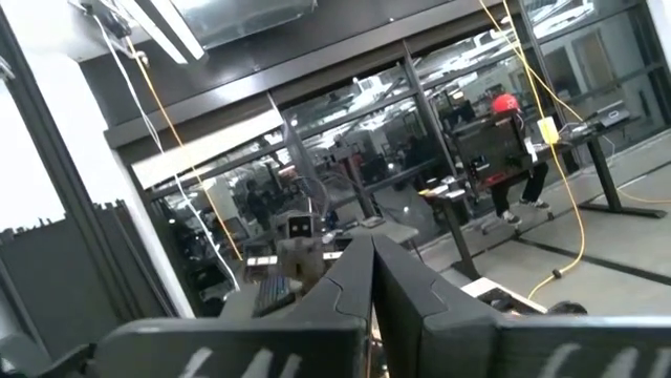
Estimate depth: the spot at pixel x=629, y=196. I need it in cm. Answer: 315.6 centimeters
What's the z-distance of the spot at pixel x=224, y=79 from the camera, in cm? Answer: 395.0 centimeters
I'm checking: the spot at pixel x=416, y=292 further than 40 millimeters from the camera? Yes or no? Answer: yes
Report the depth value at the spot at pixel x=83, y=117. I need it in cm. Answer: 345.9 centimeters
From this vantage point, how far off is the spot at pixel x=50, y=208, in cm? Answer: 226.4 centimeters
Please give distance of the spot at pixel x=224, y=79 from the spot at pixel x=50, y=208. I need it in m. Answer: 2.282 meters
